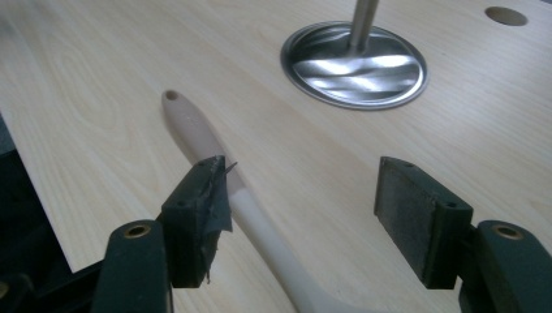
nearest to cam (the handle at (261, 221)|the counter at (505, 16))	handle
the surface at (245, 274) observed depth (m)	0.164
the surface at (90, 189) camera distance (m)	0.193
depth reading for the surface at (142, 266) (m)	0.055
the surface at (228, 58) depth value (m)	0.286
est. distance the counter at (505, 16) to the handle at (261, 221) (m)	0.416
